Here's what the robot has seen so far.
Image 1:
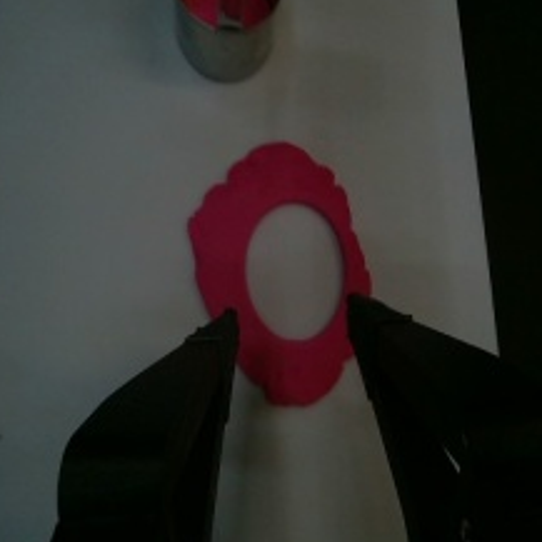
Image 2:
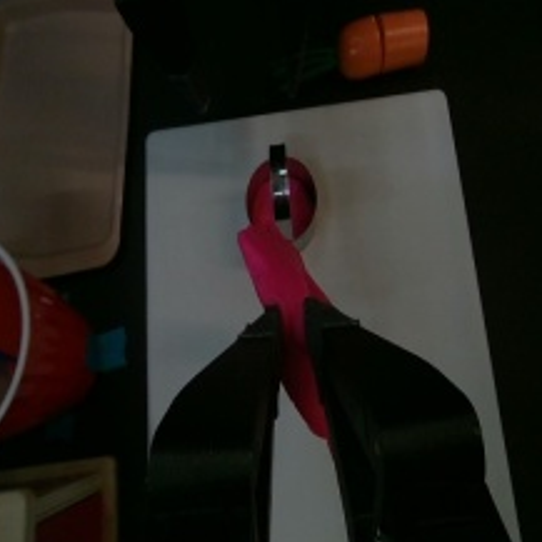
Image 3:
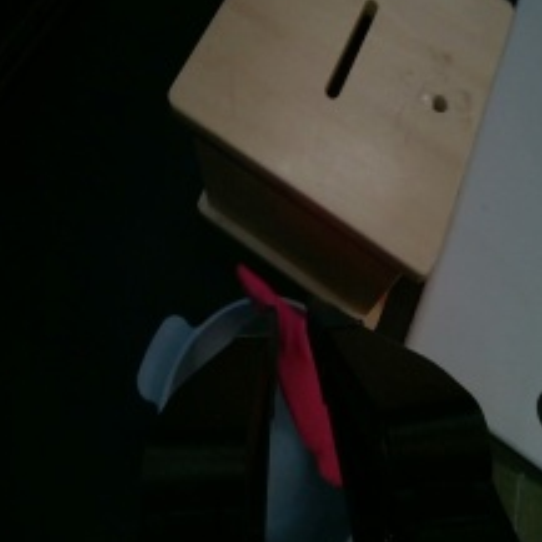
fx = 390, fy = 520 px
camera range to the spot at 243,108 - 0.220 meters
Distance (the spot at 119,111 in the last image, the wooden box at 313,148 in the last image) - 0.231 meters
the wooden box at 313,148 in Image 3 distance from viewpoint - 0.214 meters
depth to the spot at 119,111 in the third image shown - 0.363 meters
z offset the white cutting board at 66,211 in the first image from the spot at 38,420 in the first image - 0.030 meters
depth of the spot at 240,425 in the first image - 0.201 meters
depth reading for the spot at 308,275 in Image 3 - 0.307 meters
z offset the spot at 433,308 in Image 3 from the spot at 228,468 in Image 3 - 0.231 meters
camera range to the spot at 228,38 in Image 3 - 0.232 meters
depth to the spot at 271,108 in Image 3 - 0.220 meters
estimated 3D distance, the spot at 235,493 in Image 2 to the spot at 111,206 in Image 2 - 0.298 meters
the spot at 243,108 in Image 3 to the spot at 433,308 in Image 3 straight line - 0.189 meters
